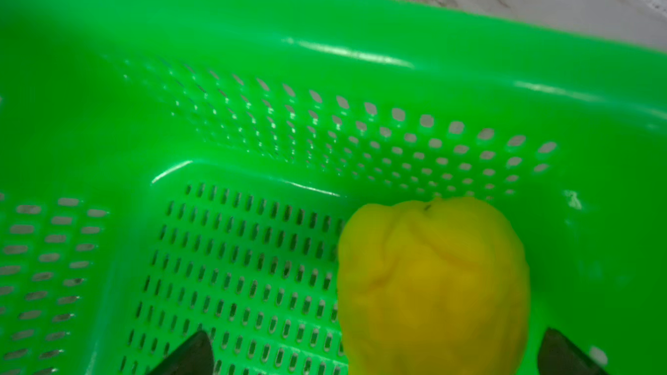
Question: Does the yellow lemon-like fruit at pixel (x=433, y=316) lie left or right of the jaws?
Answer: right

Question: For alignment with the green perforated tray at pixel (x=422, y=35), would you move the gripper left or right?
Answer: right

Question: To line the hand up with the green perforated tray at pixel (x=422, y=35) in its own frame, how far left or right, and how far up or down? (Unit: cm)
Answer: 1.1 right, 7.8 up

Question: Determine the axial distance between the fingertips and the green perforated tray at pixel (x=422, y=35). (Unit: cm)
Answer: 1.2

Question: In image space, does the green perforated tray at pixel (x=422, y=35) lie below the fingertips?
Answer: no

